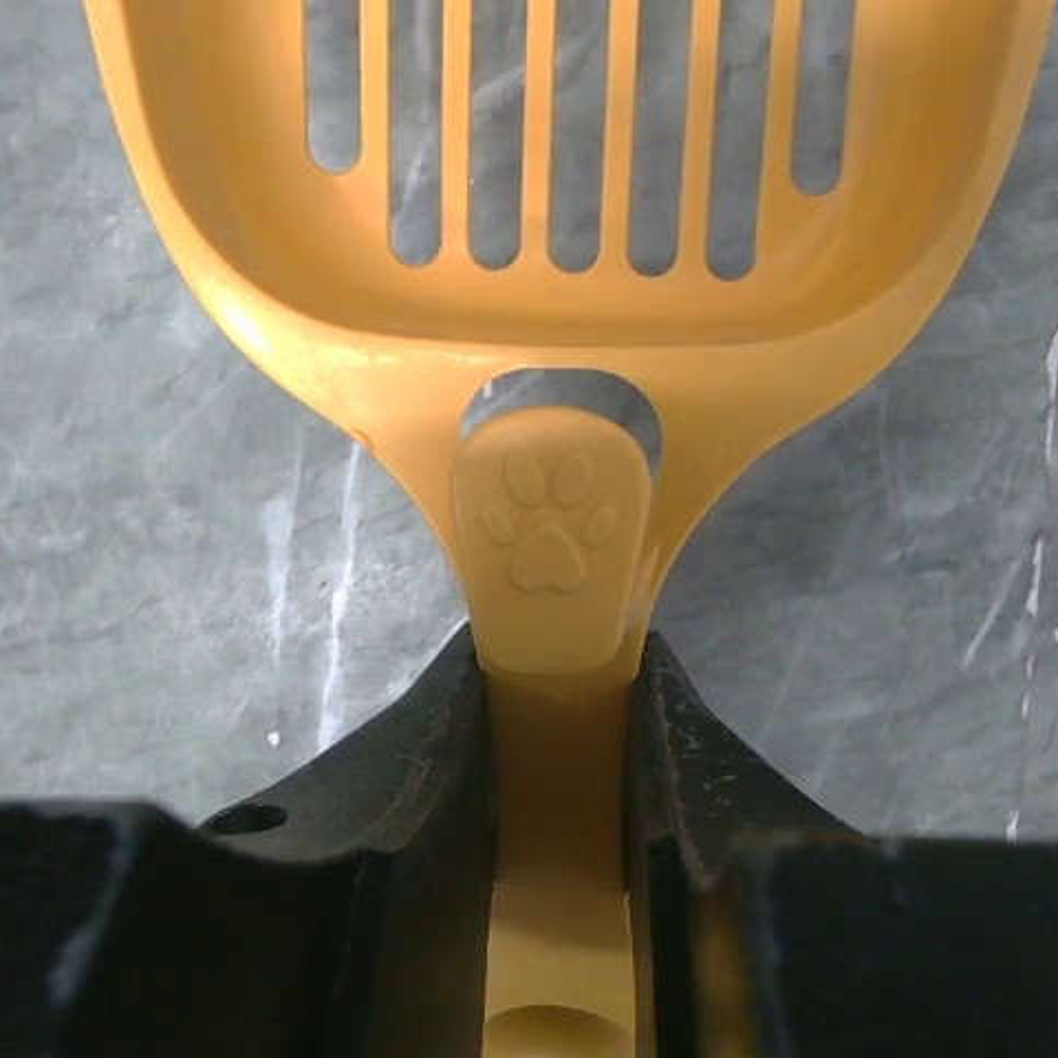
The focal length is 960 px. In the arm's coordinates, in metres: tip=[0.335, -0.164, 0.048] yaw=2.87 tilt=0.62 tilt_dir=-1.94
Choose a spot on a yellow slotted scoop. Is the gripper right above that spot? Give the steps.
Yellow slotted scoop: pixel (378, 336)
Spot straight below the gripper: (573, 646)
Error right in the image ≈ -0.024 m
Error up in the image ≈ 0.049 m
Image right, in the arm's axes = (cos(yaw), sin(yaw)) = (cos(2.87), sin(2.87)) = (-0.963, 0.268)
Image up, in the arm's axes = (-sin(yaw), cos(yaw)) = (-0.268, -0.963)
Move = error right × image right + error up × image up = -0.024 × (-0.963, 0.268) + 0.049 × (-0.268, -0.963) = (0.010, -0.054) m
Goal = tip + move = (0.335, -0.164) + (0.010, -0.054) = (0.345, -0.218) m
Length of the move = √(0.010² + (-0.054)²) = 0.055 m
Lined up (within 0.02 m)? 0.055 ≥ 0.02, so no
